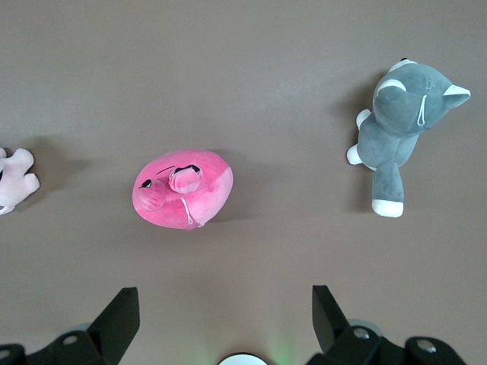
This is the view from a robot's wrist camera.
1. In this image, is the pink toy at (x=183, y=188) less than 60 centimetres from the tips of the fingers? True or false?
True.
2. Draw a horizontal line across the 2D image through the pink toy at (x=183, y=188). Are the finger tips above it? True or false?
False.
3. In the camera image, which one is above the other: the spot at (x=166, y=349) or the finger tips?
The finger tips.
